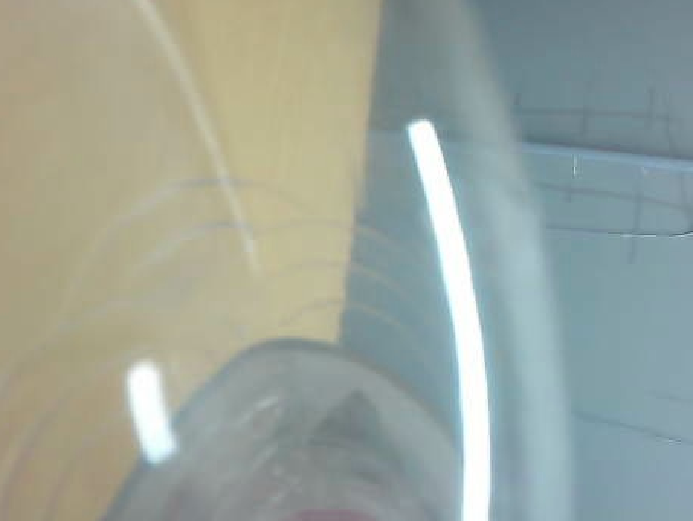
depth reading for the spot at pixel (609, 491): 1.69 m
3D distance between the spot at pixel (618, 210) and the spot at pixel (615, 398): 0.45 m
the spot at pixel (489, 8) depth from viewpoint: 1.67 m
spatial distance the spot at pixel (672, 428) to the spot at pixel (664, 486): 0.14 m
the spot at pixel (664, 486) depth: 1.66 m
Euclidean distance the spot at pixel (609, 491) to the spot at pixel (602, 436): 0.14 m
